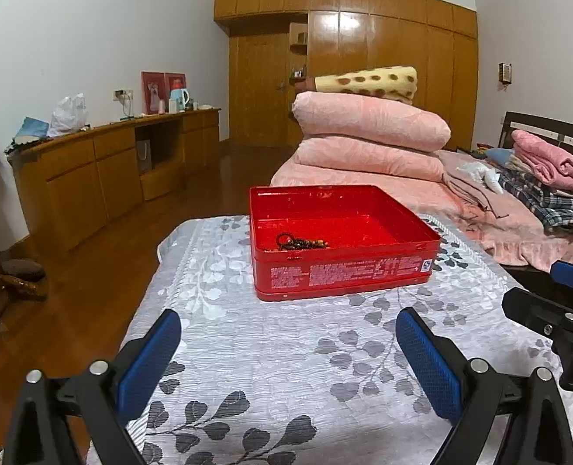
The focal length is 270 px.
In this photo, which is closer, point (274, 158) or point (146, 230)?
point (146, 230)

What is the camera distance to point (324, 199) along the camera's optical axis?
19.77 inches

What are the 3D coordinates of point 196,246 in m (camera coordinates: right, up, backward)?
(-0.144, -0.023, -0.411)

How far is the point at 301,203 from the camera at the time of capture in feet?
1.636

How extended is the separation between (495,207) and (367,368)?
0.942 meters

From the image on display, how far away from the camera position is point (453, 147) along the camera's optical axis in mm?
2923

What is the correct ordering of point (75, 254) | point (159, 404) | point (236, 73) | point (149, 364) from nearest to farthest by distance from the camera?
point (149, 364)
point (159, 404)
point (75, 254)
point (236, 73)

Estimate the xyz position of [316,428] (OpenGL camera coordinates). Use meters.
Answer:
(0.023, -0.154, -0.169)

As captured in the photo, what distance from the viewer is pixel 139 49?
5.721ft

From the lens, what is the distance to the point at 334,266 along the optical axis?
0.972 ft

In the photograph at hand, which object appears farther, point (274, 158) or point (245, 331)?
point (274, 158)

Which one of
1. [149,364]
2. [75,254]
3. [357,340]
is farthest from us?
[75,254]

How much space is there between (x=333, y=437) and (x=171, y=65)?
3120mm

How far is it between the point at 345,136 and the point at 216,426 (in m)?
1.029

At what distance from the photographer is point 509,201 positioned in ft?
2.765

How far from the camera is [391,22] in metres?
2.377

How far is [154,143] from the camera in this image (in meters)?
1.988

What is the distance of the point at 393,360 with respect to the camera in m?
0.227

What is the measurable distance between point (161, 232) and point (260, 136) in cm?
282.8

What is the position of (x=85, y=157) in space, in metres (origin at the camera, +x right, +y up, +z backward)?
(-1.122, 0.418, -1.144)

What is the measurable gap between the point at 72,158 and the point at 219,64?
2946mm

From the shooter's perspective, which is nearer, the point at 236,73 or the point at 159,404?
the point at 159,404

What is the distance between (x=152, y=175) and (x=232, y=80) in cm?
263.4
